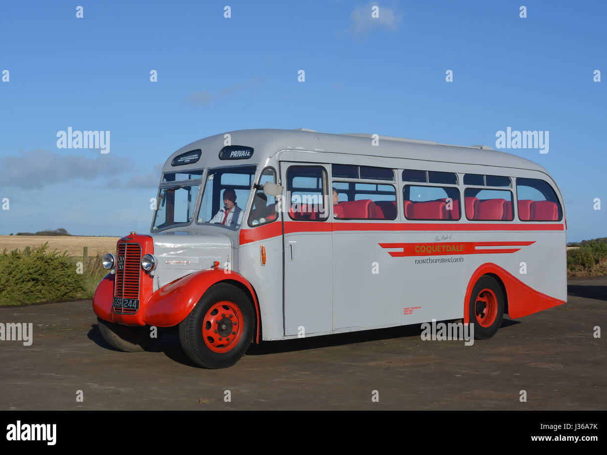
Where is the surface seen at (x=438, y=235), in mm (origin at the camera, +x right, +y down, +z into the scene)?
(2256, 135, 12239)

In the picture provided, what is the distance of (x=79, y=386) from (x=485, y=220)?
7781mm

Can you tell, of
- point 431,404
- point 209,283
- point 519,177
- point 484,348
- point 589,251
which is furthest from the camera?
point 589,251

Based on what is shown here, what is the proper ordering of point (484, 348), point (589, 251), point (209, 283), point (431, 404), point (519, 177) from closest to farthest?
point (431, 404), point (209, 283), point (484, 348), point (519, 177), point (589, 251)

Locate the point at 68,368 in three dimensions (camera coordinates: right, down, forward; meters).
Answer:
(-3.04, 1.83, 9.48)

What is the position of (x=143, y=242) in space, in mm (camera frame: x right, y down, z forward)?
(-2051, 193, 9402)

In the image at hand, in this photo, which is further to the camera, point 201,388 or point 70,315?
point 70,315

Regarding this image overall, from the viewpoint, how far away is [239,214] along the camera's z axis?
32.8 feet

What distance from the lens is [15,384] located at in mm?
8407

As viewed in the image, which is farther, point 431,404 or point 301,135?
point 301,135

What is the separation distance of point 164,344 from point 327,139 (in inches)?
163

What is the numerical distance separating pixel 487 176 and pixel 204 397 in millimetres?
7588

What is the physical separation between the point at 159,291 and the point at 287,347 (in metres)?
2.84

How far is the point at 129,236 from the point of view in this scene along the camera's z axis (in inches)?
382

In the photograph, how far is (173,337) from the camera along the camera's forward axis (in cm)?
1268

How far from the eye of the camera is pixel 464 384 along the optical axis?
27.9 feet

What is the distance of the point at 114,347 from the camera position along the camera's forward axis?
10.7 m

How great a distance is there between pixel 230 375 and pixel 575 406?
157 inches

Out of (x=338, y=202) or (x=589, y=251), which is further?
(x=589, y=251)

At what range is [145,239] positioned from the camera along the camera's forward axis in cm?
943

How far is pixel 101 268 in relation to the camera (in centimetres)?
2416

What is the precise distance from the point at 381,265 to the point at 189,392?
4324 mm

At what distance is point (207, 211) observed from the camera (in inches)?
410
